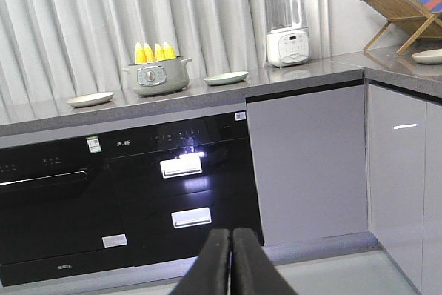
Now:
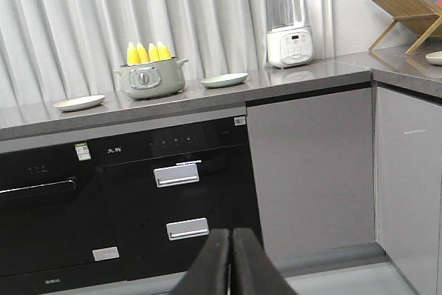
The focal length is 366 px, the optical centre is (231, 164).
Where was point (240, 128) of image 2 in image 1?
[240, 123]
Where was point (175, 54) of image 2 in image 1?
[180, 54]
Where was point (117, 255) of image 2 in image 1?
[125, 242]
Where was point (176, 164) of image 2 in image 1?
[180, 156]
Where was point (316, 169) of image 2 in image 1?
[312, 161]
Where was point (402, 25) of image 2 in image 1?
[395, 26]
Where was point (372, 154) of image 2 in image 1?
[365, 147]
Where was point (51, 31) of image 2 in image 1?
[62, 32]
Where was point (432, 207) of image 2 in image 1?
[417, 194]
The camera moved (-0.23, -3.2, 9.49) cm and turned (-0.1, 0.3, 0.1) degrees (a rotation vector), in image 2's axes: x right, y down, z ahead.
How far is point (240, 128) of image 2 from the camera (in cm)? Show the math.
Match in image 1: (240, 123)
Lens distortion: small
With the camera's turn undone = (240, 123) rotated by (0.1, -0.3, -0.1) degrees = (238, 122)
Shift in y = 122 - 128 = -6 px, too small to triangulate
Depth by eye ≈ 137.1 cm
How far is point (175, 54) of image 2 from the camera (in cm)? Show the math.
Match in image 1: (180, 54)
Lens distortion: small
With the camera's turn undone = (180, 54) rotated by (0.1, -0.3, -0.1) degrees = (178, 53)
Shift in x = 178 - 175 = 3 px, too small to triangulate
Depth by eye ≈ 187.6 cm
